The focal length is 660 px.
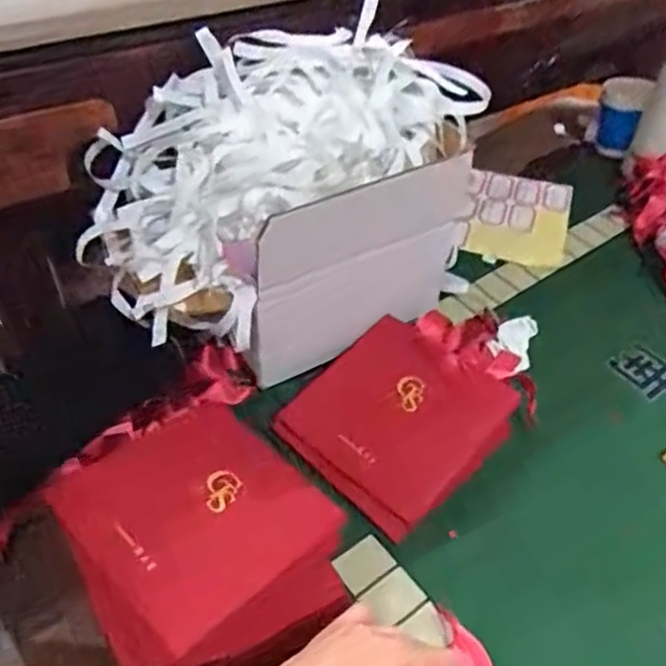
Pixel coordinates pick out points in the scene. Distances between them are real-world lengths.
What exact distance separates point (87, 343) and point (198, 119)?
2.195 feet

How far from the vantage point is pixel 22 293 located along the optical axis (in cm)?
99.6

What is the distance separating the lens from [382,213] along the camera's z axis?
502mm

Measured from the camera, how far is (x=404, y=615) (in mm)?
443

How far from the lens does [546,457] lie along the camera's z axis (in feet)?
1.79

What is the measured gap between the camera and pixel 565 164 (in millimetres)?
853

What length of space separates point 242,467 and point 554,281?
0.40 metres

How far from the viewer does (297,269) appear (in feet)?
1.64

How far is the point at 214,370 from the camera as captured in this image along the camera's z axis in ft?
1.85

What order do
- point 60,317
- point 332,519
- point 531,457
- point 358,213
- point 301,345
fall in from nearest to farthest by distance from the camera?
point 332,519, point 358,213, point 531,457, point 301,345, point 60,317

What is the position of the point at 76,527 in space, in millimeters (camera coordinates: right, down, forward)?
(-159, 121, 407)

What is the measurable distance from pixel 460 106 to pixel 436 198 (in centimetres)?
7.2

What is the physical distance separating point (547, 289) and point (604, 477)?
21.3 centimetres

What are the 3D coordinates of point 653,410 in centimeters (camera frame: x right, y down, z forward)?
(28.0, 6.8, 57.4)

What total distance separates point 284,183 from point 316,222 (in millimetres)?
35

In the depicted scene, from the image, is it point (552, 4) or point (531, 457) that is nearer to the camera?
point (531, 457)

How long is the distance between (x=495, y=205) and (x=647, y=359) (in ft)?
0.83

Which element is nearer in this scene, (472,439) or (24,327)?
(472,439)

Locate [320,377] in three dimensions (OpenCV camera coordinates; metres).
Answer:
(-0.011, 0.038, 0.560)

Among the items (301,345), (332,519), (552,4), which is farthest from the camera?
(552,4)

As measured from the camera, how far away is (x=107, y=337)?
1.08 m

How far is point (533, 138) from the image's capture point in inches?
37.20
